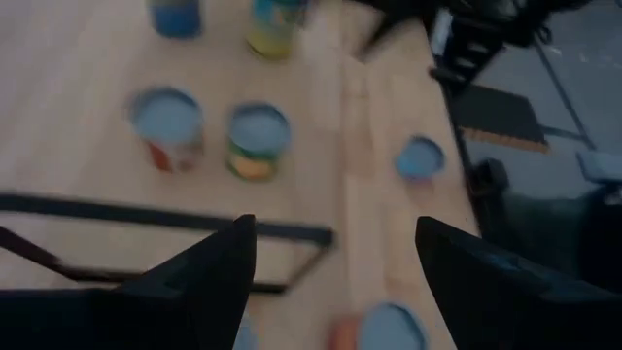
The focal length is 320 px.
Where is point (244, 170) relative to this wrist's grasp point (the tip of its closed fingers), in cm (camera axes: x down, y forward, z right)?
(-2.7, 22.3, -8.3)

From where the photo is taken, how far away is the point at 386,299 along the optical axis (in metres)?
0.364

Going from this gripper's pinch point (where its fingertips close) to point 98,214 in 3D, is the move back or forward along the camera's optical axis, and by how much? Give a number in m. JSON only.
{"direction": "forward", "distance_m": 0.041}

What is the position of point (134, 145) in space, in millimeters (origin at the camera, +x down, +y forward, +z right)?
(-39, 370, -211)

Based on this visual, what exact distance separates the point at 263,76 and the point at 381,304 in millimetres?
359

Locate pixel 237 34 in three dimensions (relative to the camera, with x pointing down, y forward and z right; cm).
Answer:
(-22.8, 49.6, -12.0)

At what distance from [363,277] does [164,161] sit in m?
0.255

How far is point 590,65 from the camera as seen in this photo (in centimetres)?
296.9

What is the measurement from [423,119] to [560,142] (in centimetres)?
229.4

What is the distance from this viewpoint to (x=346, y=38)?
59.2cm

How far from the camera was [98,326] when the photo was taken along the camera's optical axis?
3.7cm

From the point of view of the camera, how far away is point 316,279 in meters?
0.354

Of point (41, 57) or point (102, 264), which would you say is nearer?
point (102, 264)

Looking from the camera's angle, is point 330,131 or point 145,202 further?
point 330,131

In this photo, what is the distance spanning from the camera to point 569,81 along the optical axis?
2.728 metres

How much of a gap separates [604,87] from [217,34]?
368.6 cm

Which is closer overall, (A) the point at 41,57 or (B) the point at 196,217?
(B) the point at 196,217

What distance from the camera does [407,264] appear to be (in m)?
0.393

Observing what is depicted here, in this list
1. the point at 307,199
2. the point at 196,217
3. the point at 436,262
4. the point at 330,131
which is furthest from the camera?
the point at 330,131

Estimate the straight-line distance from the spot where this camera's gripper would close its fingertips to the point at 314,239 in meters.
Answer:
0.072

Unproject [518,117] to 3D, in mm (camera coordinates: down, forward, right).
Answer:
(-431, 2191, 1443)

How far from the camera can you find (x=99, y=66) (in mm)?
419

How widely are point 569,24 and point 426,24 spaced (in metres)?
3.824

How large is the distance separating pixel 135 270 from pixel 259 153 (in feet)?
0.503

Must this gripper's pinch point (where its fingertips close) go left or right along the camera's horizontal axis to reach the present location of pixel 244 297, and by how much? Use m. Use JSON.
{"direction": "left", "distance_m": 0.031}

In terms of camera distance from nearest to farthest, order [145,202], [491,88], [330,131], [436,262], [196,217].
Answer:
[436,262]
[196,217]
[145,202]
[330,131]
[491,88]

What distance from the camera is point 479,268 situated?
7.3 cm
